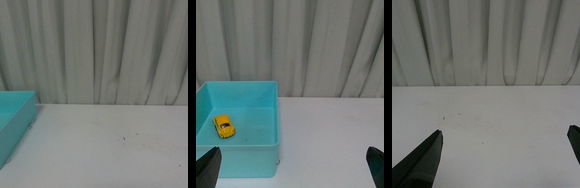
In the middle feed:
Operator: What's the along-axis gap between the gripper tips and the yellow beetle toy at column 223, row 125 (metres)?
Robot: About 0.323 metres.
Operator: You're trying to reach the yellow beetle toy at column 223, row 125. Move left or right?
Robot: Left.
